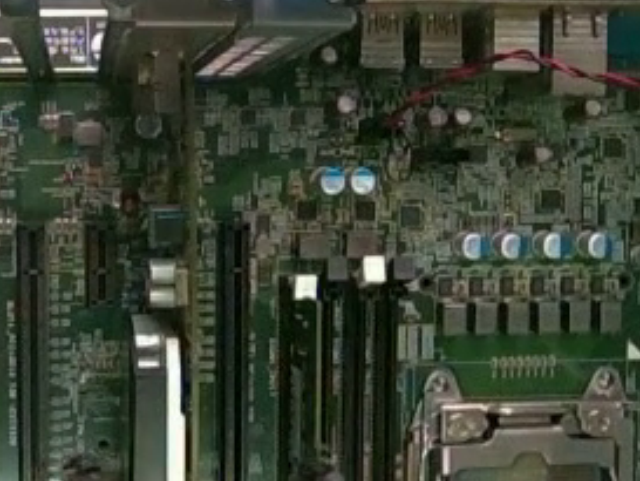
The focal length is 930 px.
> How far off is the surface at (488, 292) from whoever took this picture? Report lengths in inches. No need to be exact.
It's about 12 inches away.
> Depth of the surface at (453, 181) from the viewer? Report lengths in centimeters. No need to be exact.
30 centimeters.
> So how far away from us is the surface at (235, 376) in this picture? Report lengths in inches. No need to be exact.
The surface at (235, 376) sits about 11 inches away.
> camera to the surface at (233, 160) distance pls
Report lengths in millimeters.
Its depth is about 286 millimeters.
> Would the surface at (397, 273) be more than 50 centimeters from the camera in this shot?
no
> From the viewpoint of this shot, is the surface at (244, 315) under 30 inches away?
yes
